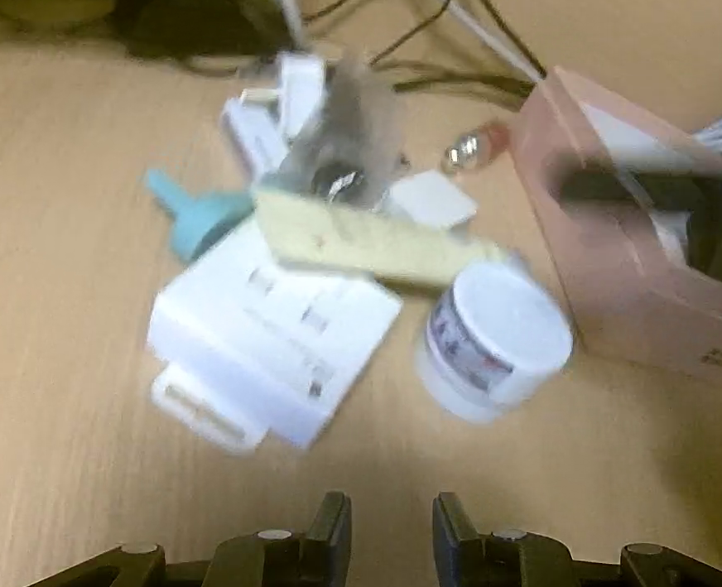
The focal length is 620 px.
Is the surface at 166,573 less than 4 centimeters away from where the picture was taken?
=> no
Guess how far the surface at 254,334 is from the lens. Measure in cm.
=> About 20.0 centimeters.
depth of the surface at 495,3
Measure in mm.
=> It's roughly 413 millimeters from the lens.
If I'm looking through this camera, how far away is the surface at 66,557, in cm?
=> The surface at 66,557 sits about 15.2 centimeters away.
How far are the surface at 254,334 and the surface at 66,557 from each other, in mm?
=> Roughly 92 millimeters.
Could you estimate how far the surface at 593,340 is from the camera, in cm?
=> 29.7 centimeters from the camera.
